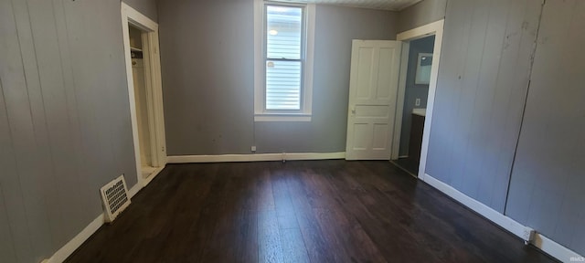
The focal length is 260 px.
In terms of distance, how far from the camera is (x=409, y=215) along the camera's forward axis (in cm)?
271

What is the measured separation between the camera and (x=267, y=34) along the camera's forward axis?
13.4 ft

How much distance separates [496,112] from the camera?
102 inches

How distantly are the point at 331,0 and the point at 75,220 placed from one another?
13.0 ft

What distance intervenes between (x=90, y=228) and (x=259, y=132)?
2.54 metres

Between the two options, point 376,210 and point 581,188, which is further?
point 376,210

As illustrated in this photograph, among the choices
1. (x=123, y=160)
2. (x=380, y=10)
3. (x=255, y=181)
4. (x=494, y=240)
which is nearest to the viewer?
(x=494, y=240)

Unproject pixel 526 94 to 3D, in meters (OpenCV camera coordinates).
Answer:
(2.06, -0.33, 2.31)

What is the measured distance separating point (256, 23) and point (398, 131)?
2942 mm

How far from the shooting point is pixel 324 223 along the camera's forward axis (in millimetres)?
2514

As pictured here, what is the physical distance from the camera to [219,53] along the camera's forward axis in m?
3.98

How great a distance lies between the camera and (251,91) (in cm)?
415

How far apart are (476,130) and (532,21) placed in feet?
3.59

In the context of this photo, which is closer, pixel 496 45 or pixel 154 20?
pixel 496 45

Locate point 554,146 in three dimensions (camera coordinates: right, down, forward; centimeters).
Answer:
(210, 12, 210)

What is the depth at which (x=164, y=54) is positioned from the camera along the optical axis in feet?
12.6

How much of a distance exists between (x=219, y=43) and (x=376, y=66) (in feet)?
8.19

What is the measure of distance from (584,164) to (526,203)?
56cm

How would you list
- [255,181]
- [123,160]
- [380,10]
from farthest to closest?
[380,10]
[255,181]
[123,160]

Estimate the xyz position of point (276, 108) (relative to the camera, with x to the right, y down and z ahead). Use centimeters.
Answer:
(-26, -39, 432)

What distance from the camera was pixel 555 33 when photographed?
2084 mm

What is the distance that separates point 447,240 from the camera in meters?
2.28
